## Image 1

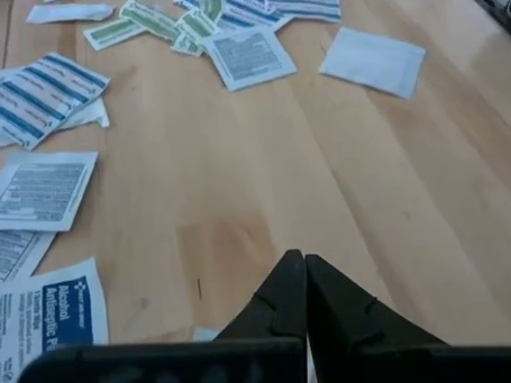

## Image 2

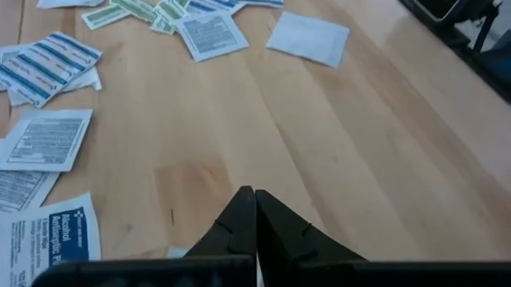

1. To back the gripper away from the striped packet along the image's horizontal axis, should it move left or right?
right
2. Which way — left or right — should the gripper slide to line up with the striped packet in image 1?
left
